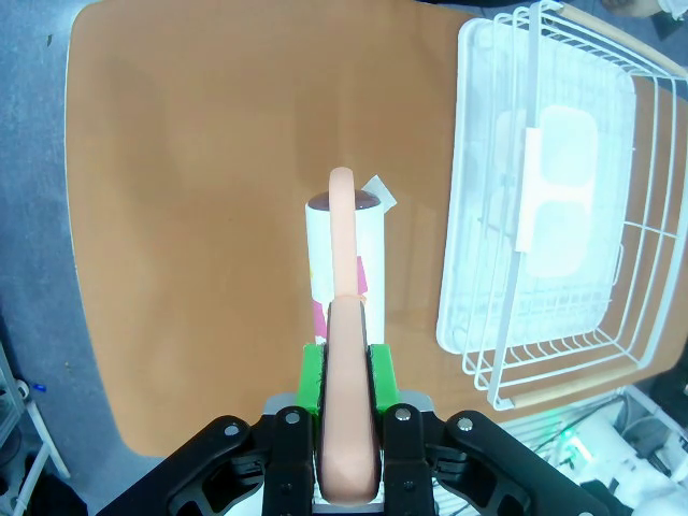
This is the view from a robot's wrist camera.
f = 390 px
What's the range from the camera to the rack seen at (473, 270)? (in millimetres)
Looks like 472 mm.
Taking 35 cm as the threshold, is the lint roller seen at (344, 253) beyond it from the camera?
no
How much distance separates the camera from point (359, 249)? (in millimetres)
About 183 mm.
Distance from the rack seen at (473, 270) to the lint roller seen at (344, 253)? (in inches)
My estimate is 13.7 in.
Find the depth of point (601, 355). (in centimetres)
Estimated at 59.7 cm.
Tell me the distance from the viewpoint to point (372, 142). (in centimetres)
Somewhere near 40.9 cm.
